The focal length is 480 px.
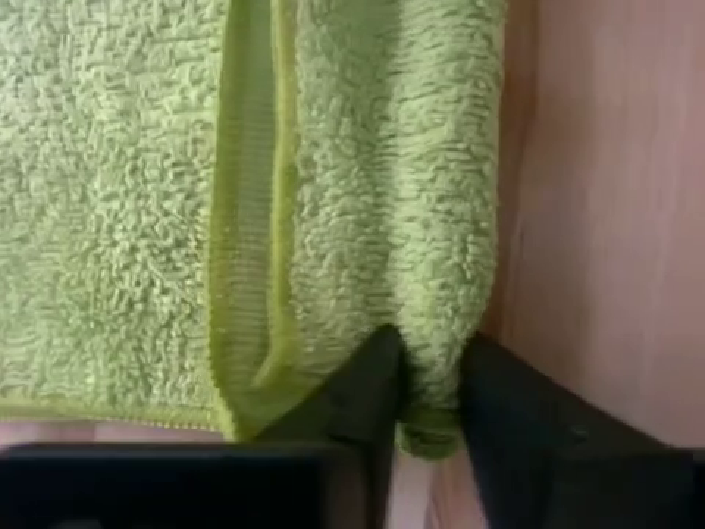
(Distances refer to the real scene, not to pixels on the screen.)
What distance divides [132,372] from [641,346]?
0.115 m

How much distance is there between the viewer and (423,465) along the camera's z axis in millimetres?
102

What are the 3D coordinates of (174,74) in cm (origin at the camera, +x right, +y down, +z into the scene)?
(-4.2, -4.5, 11.6)

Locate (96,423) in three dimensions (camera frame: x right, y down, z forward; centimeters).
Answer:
(-6.3, 3.9, 12.2)

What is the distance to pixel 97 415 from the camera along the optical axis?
0.388 feet

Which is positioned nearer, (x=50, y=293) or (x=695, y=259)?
(x=695, y=259)

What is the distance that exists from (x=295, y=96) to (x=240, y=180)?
23 millimetres

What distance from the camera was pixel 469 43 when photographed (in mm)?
94

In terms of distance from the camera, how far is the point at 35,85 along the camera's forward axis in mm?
125

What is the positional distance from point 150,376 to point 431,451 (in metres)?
0.068

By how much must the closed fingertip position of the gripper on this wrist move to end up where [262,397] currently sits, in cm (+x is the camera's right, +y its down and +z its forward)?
(-4.0, 1.0, 0.2)

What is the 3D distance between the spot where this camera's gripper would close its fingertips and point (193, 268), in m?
0.060

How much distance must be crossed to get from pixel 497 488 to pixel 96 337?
9.7 centimetres

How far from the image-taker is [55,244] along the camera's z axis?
4.83 inches

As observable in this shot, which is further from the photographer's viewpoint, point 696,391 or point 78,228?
point 78,228

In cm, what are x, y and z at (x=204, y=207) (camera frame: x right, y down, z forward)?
(-3.4, -1.3, 11.4)

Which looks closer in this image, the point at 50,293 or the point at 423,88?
the point at 423,88

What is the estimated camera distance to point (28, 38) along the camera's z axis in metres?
0.126

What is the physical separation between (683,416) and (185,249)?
11.5cm

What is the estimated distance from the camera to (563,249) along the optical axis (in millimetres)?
100

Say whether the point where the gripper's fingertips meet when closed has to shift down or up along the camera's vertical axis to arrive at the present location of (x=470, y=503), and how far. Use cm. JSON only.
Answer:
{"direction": "down", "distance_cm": 3.2}

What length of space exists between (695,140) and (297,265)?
9.0 centimetres

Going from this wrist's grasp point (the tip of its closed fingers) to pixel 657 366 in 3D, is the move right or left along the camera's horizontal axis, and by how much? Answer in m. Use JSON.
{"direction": "right", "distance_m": 0.045}

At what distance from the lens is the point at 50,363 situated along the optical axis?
0.122 metres

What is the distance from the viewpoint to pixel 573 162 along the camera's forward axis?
0.101 meters
